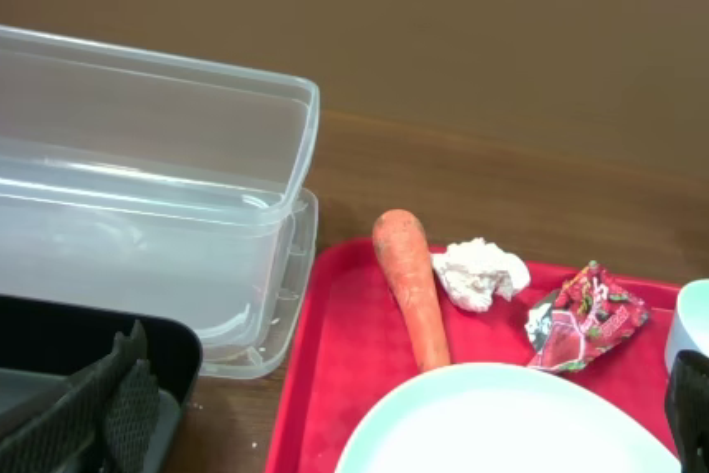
Centering the tool tip on the plate at pixel column 497, row 424 calls for a sideways translation of 45 mm to the right.
To line the gripper up with the plate at pixel column 497, row 424 in its own frame, it must move 162 mm down.
The carrot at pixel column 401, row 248 sits 256 mm from the gripper's fingertips.
The remaining forward travel before the fingers are even with the plate at pixel column 497, row 424 is 127 mm.
